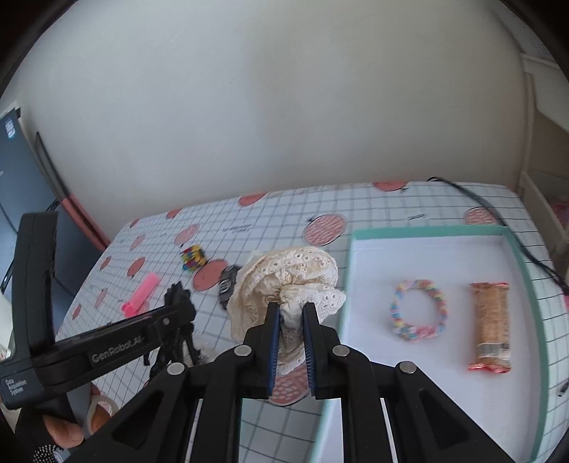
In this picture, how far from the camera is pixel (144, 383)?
223 mm

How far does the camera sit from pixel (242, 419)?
172 mm

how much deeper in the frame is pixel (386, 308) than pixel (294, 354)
87 mm

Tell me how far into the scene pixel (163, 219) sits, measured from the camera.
571 mm

